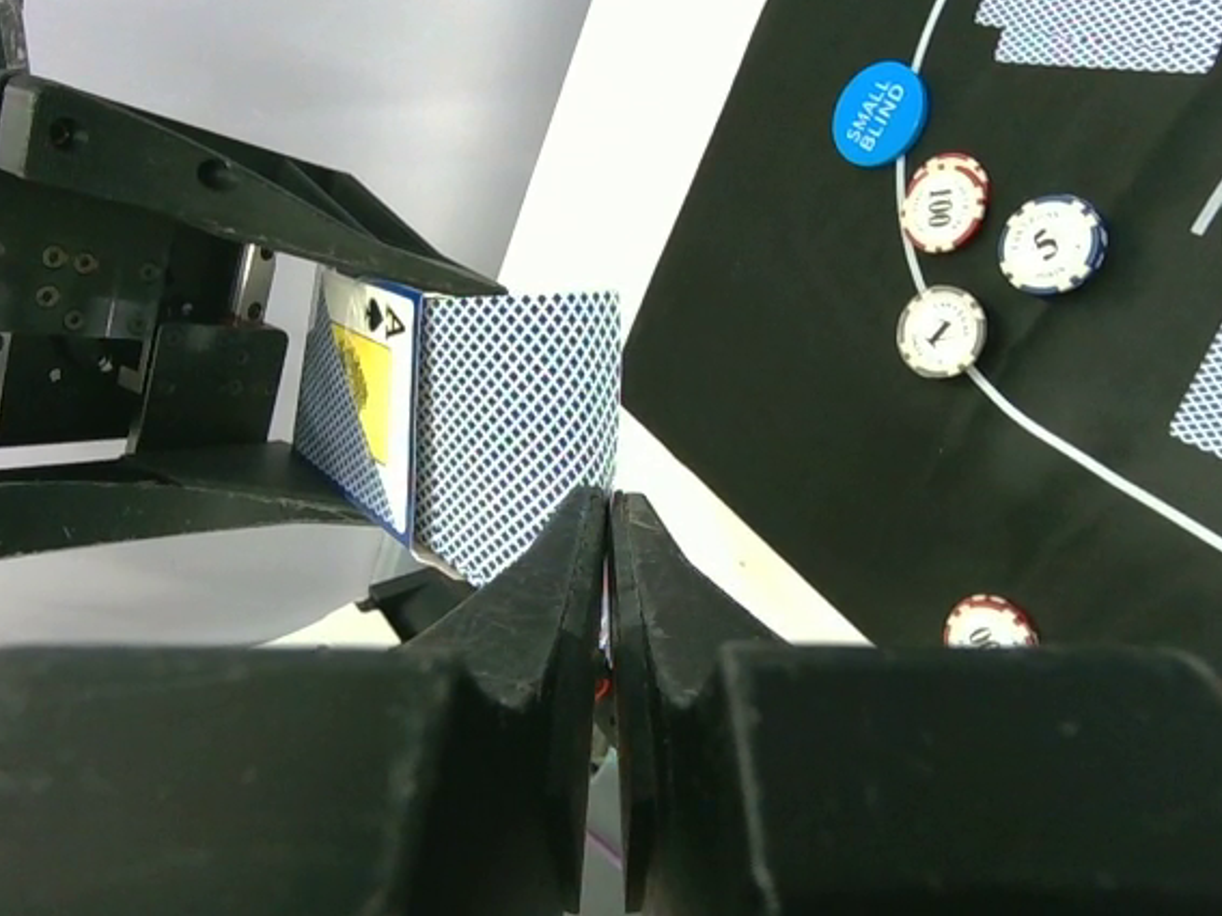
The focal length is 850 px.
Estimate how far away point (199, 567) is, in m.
0.72
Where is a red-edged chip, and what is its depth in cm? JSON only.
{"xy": [947, 192], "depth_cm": 38.1}
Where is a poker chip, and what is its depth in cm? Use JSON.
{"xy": [942, 326], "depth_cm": 36.9}
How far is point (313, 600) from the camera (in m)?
0.81
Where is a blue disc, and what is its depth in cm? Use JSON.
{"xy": [880, 110], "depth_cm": 40.9}
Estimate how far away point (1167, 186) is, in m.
0.32
